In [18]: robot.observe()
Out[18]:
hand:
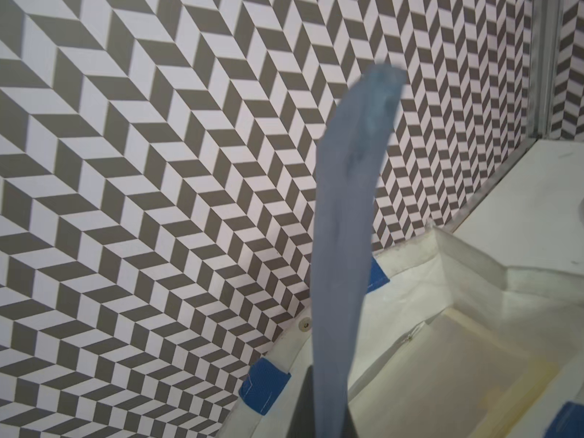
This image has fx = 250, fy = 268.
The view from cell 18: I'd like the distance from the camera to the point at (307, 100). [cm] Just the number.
31.5

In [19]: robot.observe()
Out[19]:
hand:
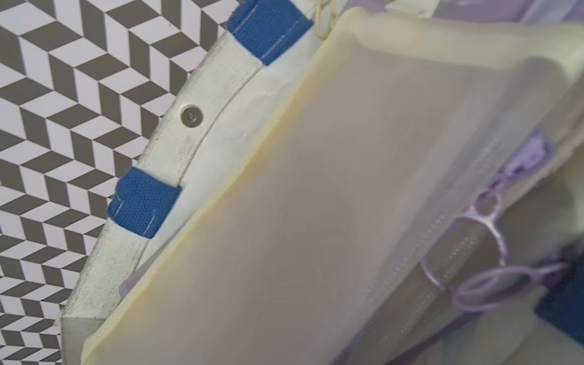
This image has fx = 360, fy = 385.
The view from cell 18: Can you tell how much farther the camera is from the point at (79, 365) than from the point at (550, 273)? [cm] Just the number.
13.6

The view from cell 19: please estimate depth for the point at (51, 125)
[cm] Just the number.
30.9

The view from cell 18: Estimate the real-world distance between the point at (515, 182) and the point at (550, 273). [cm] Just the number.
40.7

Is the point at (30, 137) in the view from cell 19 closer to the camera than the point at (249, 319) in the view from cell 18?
yep

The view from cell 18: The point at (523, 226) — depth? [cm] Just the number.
39.8

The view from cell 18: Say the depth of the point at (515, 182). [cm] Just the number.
46.2

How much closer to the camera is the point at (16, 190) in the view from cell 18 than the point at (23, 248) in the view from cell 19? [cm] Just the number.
13.6

